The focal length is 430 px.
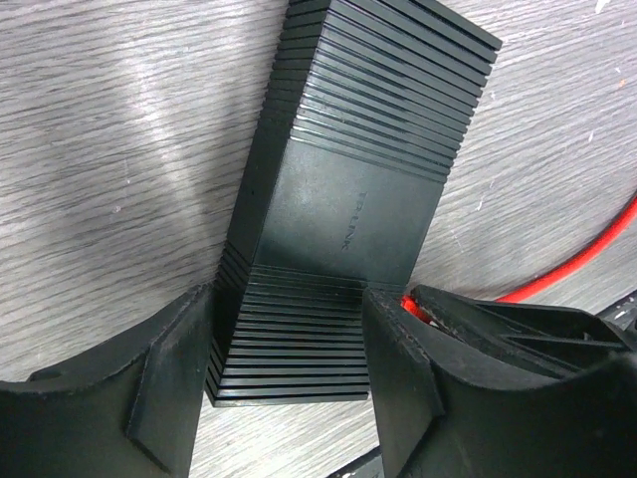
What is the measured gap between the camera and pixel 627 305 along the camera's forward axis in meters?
0.313

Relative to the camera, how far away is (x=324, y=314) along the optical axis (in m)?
0.147

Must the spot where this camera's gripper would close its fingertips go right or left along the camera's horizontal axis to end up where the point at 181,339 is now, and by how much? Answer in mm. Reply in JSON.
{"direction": "left", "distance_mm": 23}

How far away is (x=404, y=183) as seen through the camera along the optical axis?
0.144 metres

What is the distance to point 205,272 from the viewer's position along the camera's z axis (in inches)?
5.87

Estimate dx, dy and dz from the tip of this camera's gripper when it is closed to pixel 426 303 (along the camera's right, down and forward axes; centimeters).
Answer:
(5.6, 0.8, 3.5)

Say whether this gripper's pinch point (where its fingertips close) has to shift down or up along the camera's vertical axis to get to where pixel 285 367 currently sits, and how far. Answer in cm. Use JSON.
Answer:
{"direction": "down", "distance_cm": 2.5}

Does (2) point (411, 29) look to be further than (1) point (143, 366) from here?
Yes

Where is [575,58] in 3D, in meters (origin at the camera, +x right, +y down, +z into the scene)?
(0.118, -0.083, 0.203)

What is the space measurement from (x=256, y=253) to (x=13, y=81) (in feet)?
0.257

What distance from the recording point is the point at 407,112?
13.6 cm

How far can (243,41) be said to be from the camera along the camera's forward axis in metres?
0.130

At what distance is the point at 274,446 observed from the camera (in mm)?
194

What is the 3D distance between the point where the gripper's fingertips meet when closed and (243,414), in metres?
0.067

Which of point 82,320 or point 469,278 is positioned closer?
point 82,320

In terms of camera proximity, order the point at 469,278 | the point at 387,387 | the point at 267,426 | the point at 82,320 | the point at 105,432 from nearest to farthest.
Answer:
1. the point at 105,432
2. the point at 387,387
3. the point at 82,320
4. the point at 267,426
5. the point at 469,278

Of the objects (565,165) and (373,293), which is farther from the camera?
(565,165)

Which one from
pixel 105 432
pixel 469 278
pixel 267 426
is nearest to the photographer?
pixel 105 432

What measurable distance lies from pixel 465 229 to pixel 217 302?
123 mm

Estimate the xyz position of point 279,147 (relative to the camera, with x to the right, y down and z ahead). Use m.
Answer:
(-0.012, -0.026, 0.125)

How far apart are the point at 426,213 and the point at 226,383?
8.9 centimetres

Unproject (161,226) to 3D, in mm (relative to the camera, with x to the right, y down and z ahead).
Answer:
(-51, -4, 136)

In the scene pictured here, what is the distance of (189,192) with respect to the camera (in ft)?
0.450

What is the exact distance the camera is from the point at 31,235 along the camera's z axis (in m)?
0.119

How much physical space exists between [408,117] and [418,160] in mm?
15

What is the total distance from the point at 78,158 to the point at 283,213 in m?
0.061

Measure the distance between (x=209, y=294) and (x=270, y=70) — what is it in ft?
0.244
